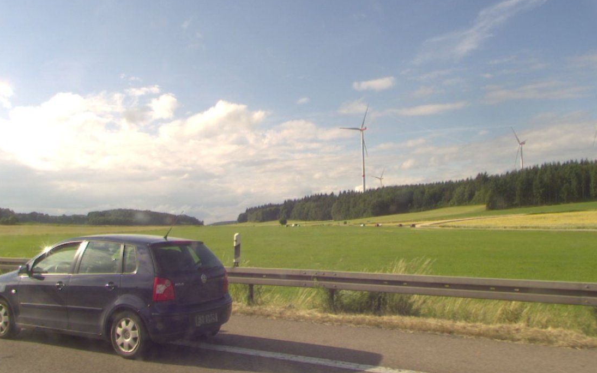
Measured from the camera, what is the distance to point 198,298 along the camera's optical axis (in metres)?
6.31

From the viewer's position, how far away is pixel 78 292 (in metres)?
6.43

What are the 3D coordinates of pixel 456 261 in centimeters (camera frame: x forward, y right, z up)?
(4770, 1383, -638)

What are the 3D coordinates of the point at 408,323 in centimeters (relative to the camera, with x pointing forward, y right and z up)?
(820, 167, -202)

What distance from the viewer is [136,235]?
698cm

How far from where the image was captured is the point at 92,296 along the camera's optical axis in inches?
250

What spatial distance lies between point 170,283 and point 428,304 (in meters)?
5.65

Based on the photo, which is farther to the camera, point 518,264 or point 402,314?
point 518,264

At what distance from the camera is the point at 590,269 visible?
38.7 m

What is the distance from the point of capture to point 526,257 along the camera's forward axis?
49.7 m

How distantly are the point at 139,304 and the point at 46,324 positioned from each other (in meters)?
1.68

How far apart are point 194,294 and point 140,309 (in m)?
0.64

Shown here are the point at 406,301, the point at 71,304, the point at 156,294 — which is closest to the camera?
the point at 156,294

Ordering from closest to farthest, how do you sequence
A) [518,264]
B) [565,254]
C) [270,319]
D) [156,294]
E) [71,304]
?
[156,294]
[71,304]
[270,319]
[518,264]
[565,254]

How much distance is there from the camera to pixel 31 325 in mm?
6924

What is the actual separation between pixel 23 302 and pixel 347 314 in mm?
5124

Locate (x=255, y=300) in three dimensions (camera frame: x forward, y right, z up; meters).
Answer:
(10.10, -0.84, -2.09)

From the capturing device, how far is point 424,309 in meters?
9.99

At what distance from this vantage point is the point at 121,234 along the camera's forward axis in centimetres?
682

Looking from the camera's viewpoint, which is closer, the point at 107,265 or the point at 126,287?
the point at 126,287

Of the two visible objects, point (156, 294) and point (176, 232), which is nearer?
point (156, 294)

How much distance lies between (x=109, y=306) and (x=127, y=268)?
490 millimetres

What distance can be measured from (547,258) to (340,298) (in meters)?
45.1
